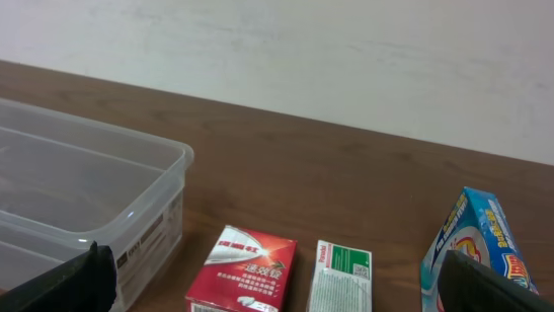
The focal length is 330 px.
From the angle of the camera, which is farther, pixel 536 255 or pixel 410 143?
pixel 410 143

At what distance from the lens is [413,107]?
570 millimetres

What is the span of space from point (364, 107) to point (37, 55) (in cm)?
68.3

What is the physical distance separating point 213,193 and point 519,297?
13.96 inches

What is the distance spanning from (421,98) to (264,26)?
0.962 ft

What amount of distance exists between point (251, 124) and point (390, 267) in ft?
1.109

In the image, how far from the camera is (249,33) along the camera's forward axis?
565mm

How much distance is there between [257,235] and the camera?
30.3 cm

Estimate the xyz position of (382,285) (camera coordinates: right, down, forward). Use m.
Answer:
(0.099, 0.121, 0.307)

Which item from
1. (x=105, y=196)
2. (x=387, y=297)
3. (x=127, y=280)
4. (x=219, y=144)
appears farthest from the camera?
(x=219, y=144)

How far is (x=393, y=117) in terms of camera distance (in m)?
0.584

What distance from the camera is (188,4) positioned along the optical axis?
22.26 inches

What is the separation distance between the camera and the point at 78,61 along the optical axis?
0.674 meters

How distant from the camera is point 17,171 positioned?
15.08 inches

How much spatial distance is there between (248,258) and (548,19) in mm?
542

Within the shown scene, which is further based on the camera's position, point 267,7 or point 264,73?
point 264,73

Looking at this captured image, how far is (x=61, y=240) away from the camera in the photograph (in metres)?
0.193

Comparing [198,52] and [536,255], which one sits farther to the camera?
[198,52]

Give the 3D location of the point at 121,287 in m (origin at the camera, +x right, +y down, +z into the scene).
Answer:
(-0.112, 0.094, 0.234)

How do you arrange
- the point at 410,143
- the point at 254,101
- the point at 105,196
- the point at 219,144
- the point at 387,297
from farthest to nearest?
the point at 254,101 → the point at 410,143 → the point at 219,144 → the point at 105,196 → the point at 387,297

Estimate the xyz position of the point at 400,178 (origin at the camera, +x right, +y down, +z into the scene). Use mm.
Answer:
(179, 33, 475)

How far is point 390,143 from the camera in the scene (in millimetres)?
571

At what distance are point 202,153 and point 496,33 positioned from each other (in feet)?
1.562
